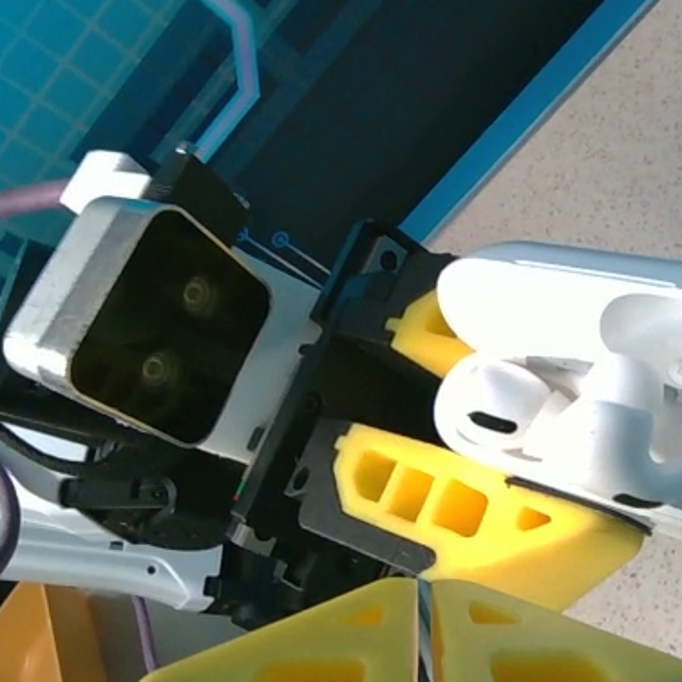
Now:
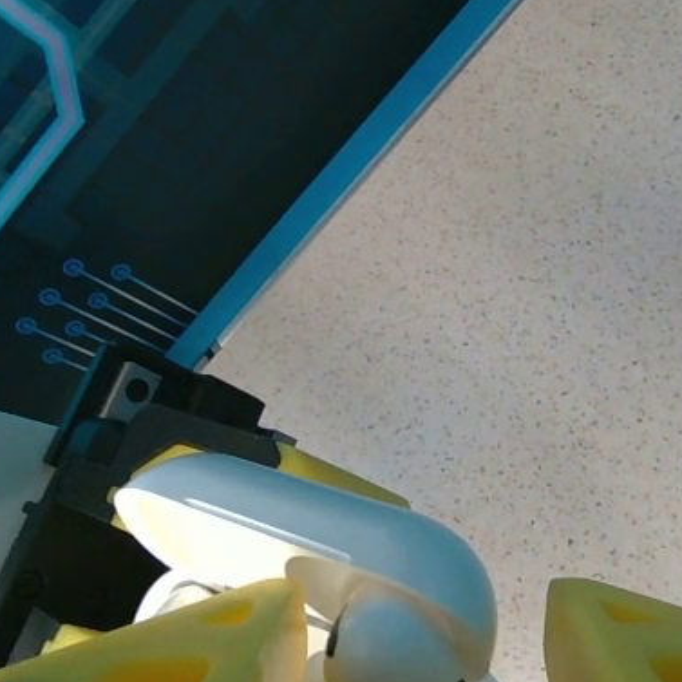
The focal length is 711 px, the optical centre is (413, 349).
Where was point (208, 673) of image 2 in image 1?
on the gripper
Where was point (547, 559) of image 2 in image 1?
out of view
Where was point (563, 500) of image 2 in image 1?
out of view
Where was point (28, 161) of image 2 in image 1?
[209, 132]
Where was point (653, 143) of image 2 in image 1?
out of view
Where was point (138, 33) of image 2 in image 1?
[313, 12]
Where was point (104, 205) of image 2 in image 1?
[271, 175]
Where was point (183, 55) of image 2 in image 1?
[352, 33]
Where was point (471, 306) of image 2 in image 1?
hidden
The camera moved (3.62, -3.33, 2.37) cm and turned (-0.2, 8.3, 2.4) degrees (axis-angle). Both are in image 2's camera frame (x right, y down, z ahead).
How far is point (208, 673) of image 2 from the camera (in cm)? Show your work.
Same point in image 1: it moves with the camera, so can't triangulate
Depth by eye ≈ 6.7 cm
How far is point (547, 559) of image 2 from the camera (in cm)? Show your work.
Same point in image 1: out of view, so can't triangulate
Depth by eye ≈ 43.5 cm
